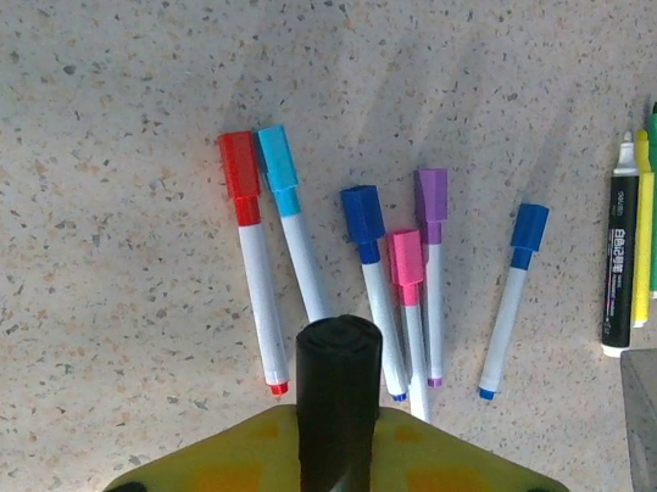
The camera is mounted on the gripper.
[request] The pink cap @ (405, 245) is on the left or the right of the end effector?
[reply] right
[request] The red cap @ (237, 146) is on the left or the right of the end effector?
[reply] left
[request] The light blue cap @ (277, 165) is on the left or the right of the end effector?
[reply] left
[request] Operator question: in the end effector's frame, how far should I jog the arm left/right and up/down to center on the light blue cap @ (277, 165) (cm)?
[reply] left 2.2 cm; up 2.4 cm
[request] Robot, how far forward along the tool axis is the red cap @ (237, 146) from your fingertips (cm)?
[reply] about 10.5 cm
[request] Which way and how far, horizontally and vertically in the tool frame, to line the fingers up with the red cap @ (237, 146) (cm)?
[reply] left 3.6 cm; up 3.2 cm
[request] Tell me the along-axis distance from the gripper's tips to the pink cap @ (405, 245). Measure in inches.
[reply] about 5.0 in
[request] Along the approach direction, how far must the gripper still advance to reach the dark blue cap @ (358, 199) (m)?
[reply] about 0.121 m
